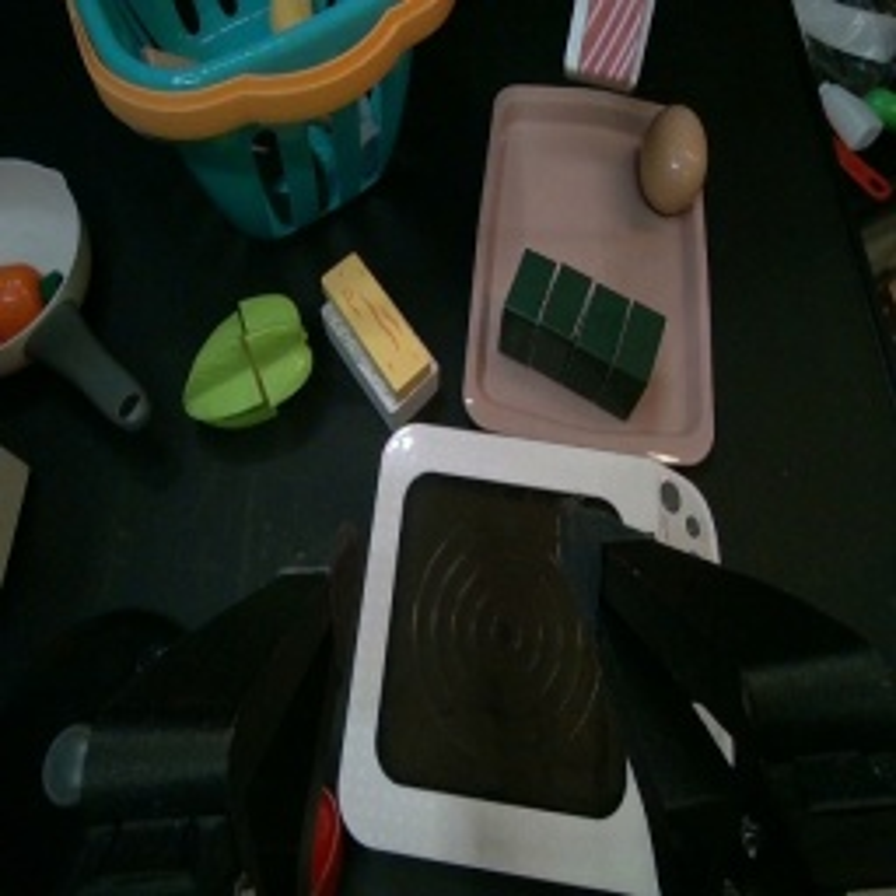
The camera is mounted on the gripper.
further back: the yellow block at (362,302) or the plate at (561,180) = plate
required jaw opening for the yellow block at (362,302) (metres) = 0.025
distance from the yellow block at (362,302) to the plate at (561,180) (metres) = 0.162
